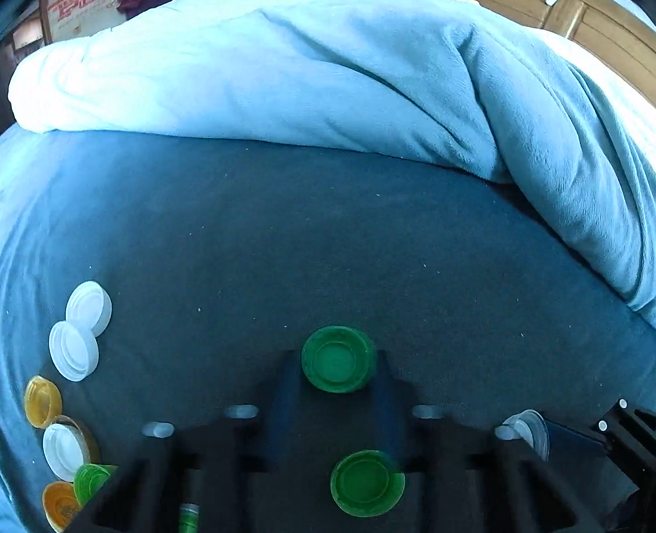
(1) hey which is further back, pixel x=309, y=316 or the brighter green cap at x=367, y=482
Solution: My answer is pixel x=309, y=316.
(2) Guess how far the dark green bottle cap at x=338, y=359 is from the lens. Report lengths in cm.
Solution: Maybe 11.5 cm.
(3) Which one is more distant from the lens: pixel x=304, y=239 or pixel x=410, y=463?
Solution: pixel x=304, y=239
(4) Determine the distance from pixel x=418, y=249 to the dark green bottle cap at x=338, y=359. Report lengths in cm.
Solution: Looks like 9.4 cm.
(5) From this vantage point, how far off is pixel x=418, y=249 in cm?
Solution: Roughly 17.3 cm.
